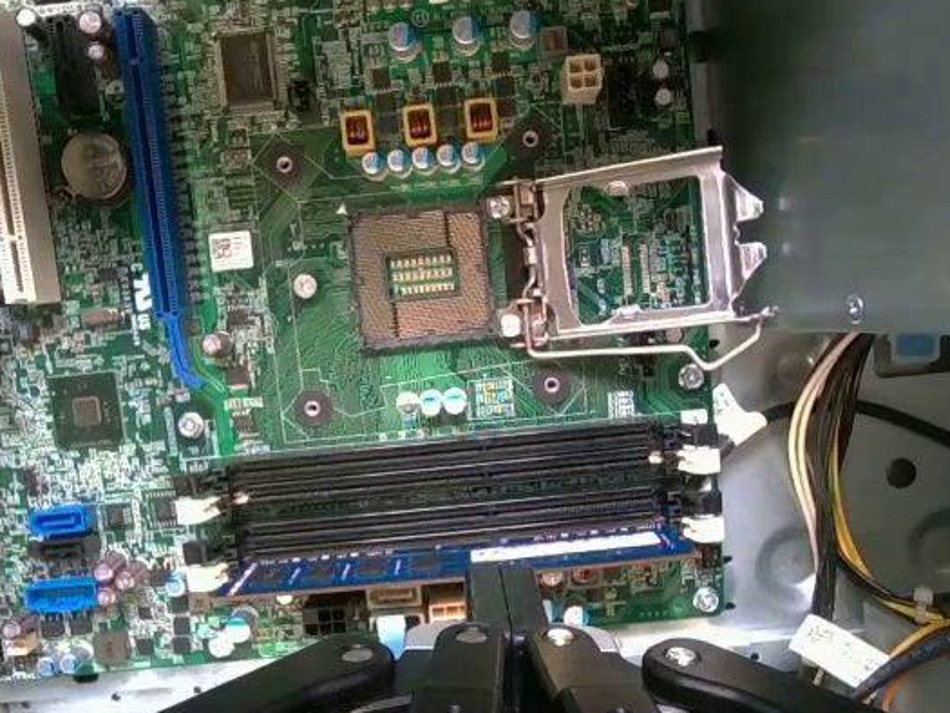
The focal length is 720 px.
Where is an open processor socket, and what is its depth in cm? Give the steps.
Pixel: (427, 277)
Endpoints: (415, 210), (427, 347)
Apparent span = sqrt((427 - 415)**2 + (347 - 210)**2) = 138 px
Real span ~ 4.2 cm
Depth = focal length * real span / apparent span = 720 * 4.2 / 138 = 21.9 cm
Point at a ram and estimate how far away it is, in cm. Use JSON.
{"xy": [337, 572], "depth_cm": 20.8}
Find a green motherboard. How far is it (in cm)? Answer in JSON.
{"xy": [319, 221], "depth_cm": 21.9}
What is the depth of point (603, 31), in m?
0.213
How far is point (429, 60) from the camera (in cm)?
21.4
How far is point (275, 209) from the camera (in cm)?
21.9
